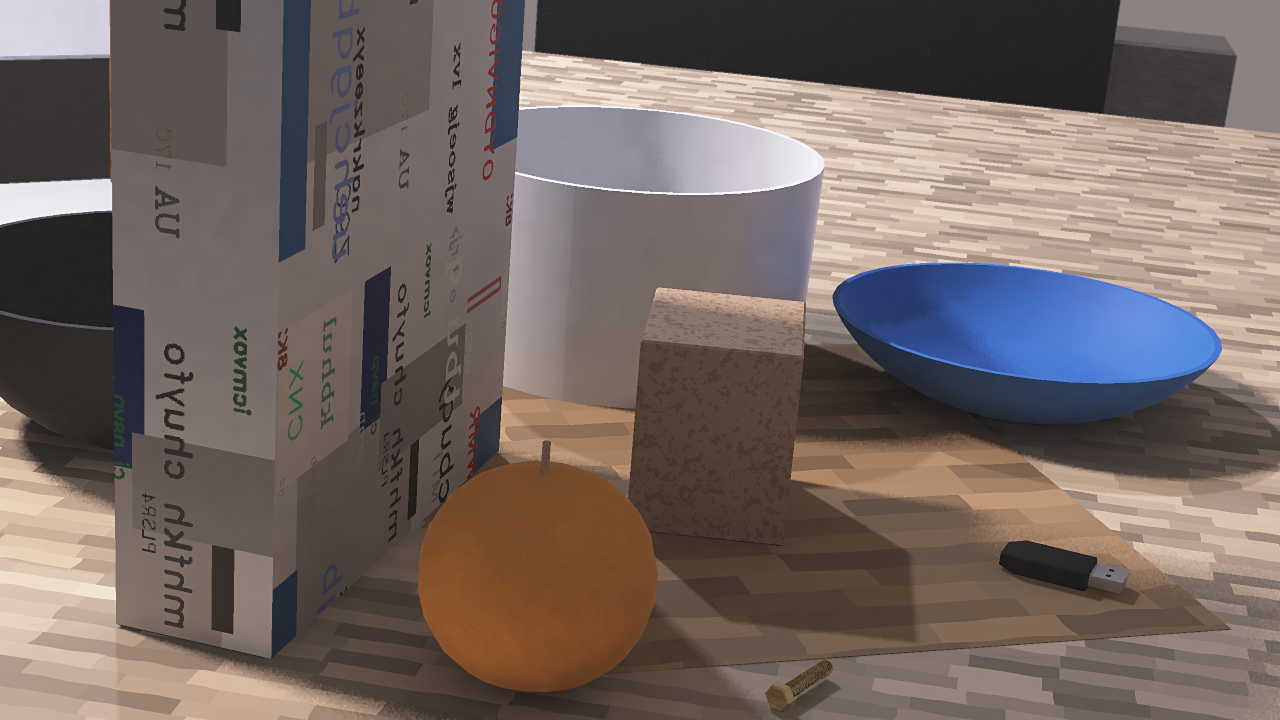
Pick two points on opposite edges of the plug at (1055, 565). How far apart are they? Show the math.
True size ≈ 4.5 cm
Edges: (1001, 552), (1126, 583)
Size in pixels = √((1126 - 1001)² + (583 - 552)²) = 129 px
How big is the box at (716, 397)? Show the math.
True size ≈ 9.5 cm
Edges: (702, 537), (728, 294)
Size in pixels = √((728 - 702)² + (537 - 294)²) = 244 px
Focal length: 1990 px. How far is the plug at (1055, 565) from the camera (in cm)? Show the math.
Depth = focal length × true size / size in pixels = 1990 × 4.5 / 129 = 69.4 cm
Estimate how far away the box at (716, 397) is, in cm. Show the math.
Depth = focal length × true size / size in pixels = 1990 × 9.5 / 244 = 77.5 cm
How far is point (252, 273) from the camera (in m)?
0.574
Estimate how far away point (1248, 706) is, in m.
0.633
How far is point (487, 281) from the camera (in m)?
0.742
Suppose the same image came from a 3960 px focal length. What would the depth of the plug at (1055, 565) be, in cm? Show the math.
Depth = focal length × true size / size in pixels = 3960 × 4.5 / 129 = 138.1 cm
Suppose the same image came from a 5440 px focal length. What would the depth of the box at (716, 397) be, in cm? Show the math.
Depth = focal length × true size / size in pixels = 5440 × 9.5 / 244 = 211.8 cm
